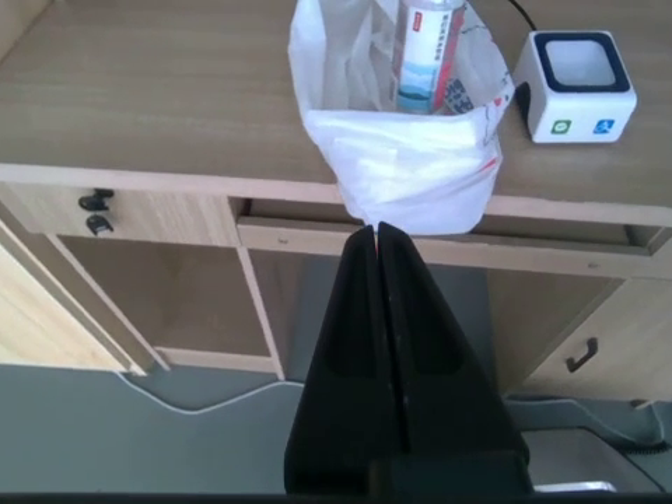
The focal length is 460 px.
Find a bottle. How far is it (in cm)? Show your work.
Pixel: (431, 67)
Edge pixels: (394, 51), (452, 58)
Span in the image = √((452 - 394)² + (58 - 51)²) = 58 px
Real span ≈ 4.9 cm
Distance = focal length · real span / span in the image = 460 · 4.9 / 58 = 38.9 cm
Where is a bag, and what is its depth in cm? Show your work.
Pixel: (416, 163)
Edge pixels: (301, 117), (500, 117)
Span in the image = 500 - 301 = 199 px
Real span ≈ 16.3 cm
Distance = focal length · real span / span in the image = 460 · 16.3 / 199 = 37.7 cm
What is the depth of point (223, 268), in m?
1.046
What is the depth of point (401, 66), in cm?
39.5
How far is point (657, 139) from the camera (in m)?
0.483
